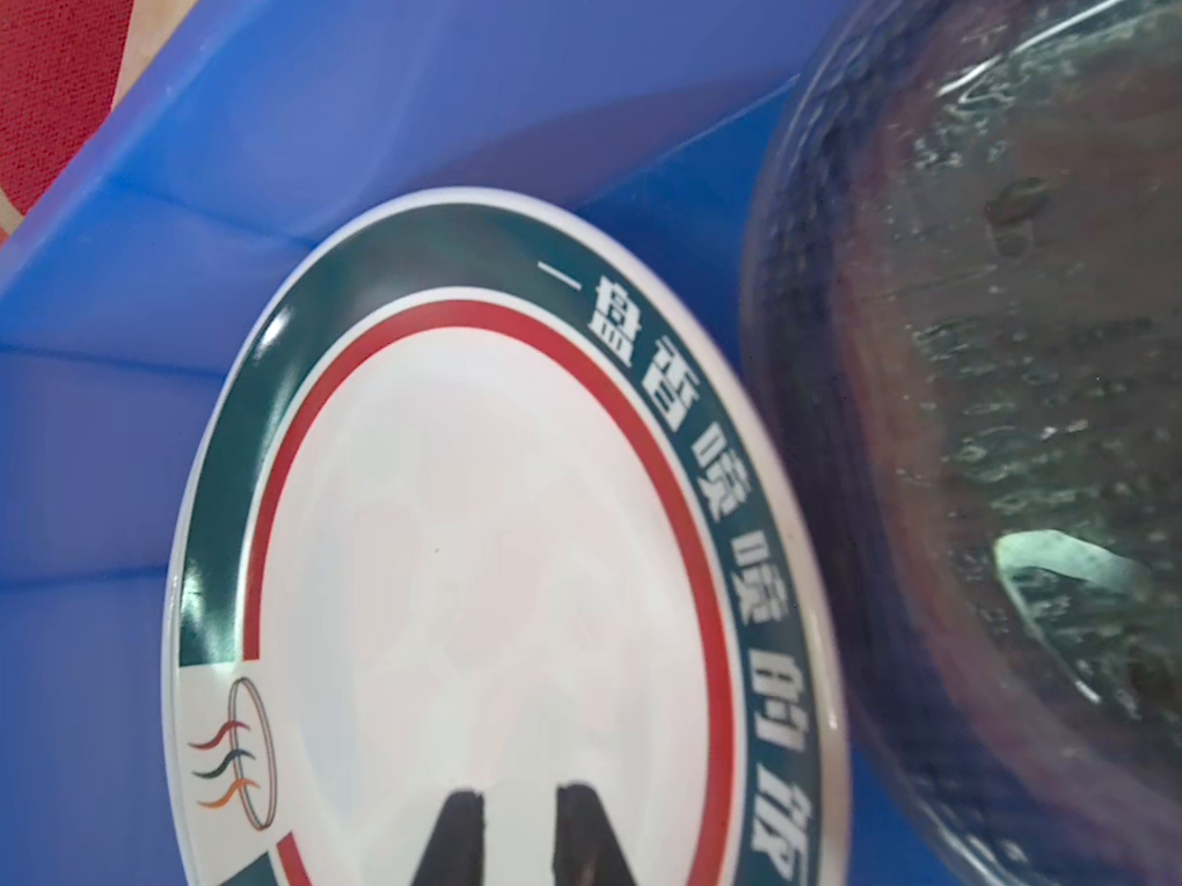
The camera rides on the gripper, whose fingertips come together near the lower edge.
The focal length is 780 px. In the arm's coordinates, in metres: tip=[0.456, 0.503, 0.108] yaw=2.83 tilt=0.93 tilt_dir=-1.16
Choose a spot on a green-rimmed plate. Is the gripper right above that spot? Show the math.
Green-rimmed plate: at (498, 579)
Where the gripper would land: (680, 754)
Gap right in the picture ≈ -0.044 m
Gap up in the picture ≈ 0.025 m
Picture right, in the arm's axes = (cos(yaw), sin(yaw)) = (cos(2.83), sin(2.83)) = (-0.952, 0.307)
Picture up, in the arm's axes = (-sin(yaw), cos(yaw)) = (-0.307, -0.952)
Move = gap right × picture right + gap up × picture up = -0.044 × (-0.952, 0.307) + 0.025 × (-0.307, -0.952) = (0.034, -0.037) m
Goal = tip + move = (0.456, 0.503) + (0.034, -0.037) = (0.490, 0.466) m
Distance to move = √(0.034² + (-0.037)²) = 0.050 m
Lined up (within 0.02 m)? 0.050 ≥ 0.02, so no
